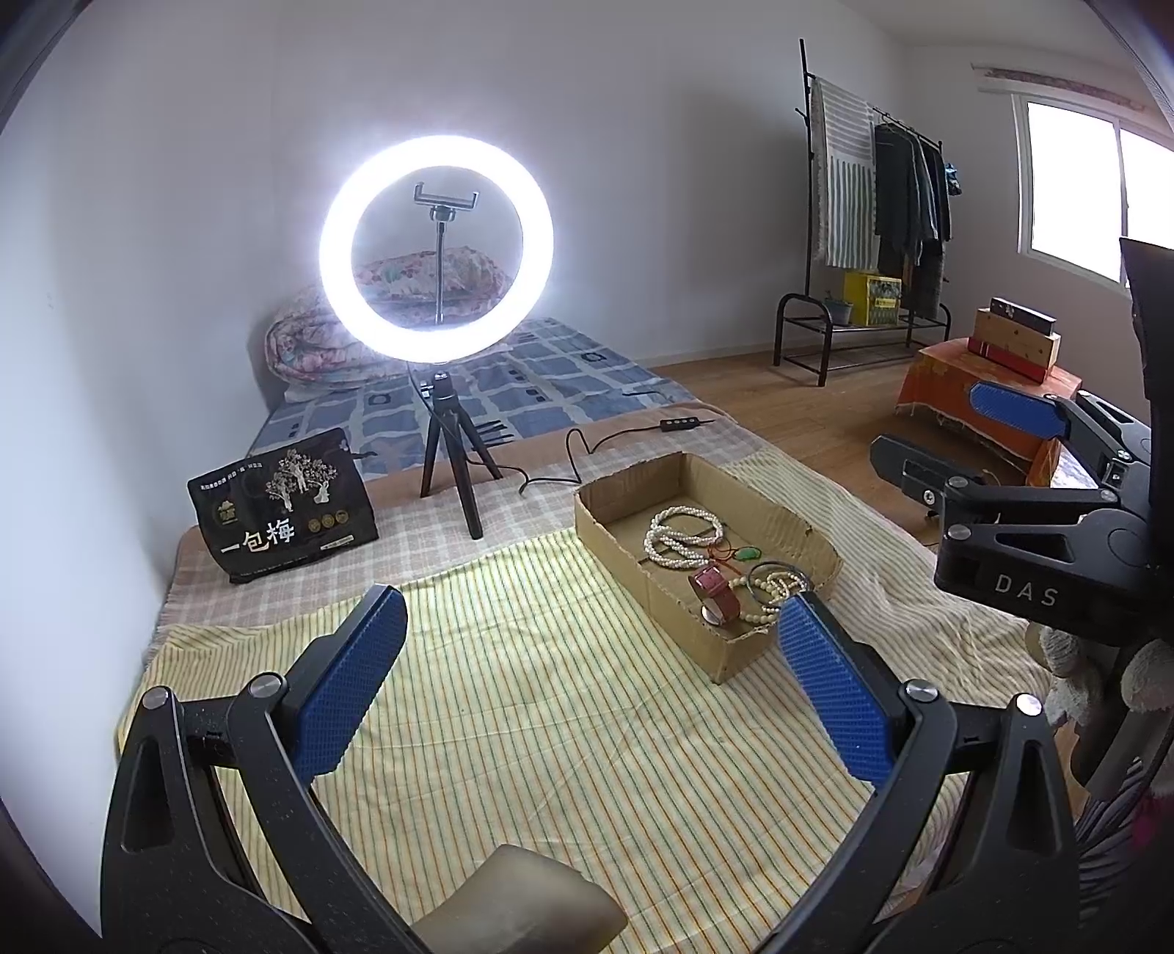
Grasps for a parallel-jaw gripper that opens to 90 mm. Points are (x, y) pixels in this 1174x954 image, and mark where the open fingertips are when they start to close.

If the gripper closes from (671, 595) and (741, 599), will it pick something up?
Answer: Yes

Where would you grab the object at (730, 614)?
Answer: [[678, 583], [745, 621]]

